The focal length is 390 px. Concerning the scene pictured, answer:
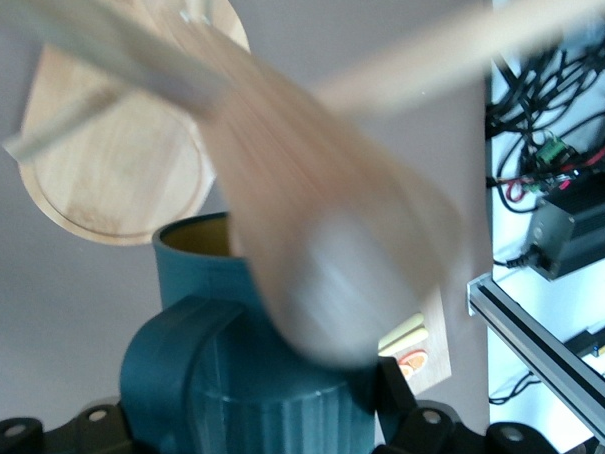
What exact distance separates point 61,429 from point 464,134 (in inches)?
16.55

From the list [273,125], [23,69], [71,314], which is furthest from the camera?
[71,314]

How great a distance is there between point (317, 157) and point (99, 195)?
26.6 cm

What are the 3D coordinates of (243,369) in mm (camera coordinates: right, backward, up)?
(-15, -97, -36)

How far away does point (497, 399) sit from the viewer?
0.85 meters

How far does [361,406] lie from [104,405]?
7.9cm

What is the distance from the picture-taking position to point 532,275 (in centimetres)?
63.8

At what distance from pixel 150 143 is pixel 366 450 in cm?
26.2

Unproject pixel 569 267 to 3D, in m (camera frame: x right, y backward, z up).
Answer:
(0.378, -0.546, -0.057)

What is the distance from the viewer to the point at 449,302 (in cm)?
57.2

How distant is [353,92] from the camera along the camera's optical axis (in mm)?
347

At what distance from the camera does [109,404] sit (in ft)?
0.38

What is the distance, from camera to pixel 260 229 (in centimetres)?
9.5

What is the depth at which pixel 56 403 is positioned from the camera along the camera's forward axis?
0.42 metres

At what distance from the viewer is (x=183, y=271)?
9.5 centimetres

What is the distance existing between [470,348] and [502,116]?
1.419ft

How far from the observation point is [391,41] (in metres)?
0.34

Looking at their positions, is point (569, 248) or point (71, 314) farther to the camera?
point (569, 248)

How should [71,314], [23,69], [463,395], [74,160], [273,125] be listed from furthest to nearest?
[463,395]
[71,314]
[74,160]
[23,69]
[273,125]

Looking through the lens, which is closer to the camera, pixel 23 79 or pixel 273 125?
pixel 273 125

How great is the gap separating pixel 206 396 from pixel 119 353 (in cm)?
37.1

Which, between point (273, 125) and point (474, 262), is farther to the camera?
point (474, 262)

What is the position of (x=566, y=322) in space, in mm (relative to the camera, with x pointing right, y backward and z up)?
(540, -785, -196)
